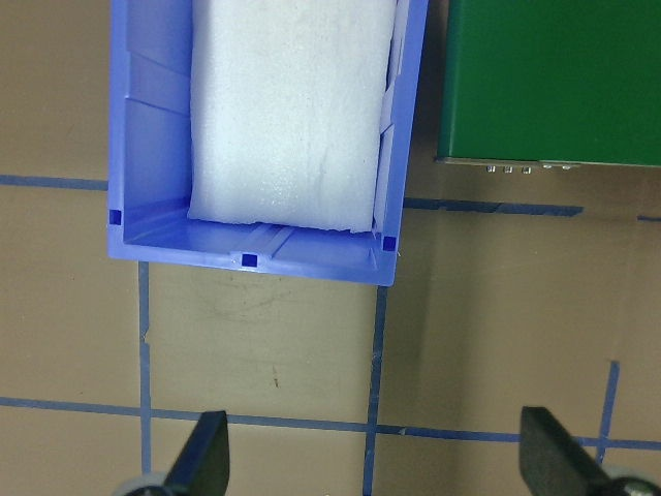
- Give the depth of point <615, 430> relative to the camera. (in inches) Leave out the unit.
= 19
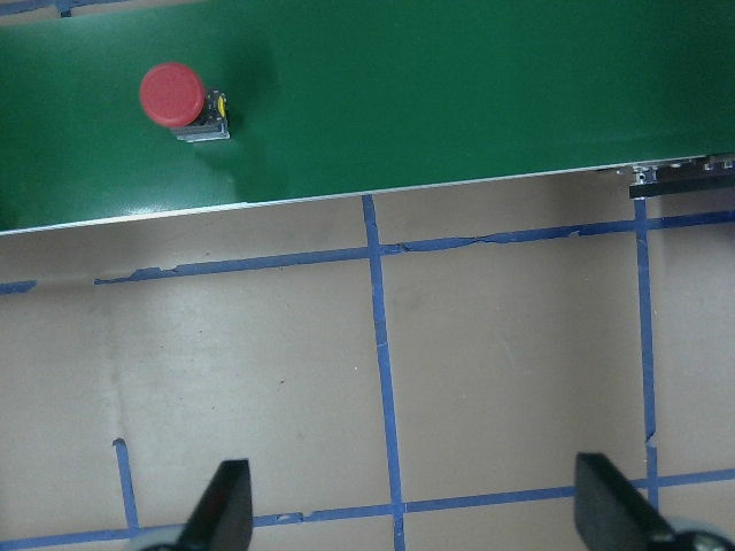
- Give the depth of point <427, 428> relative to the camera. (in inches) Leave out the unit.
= 19
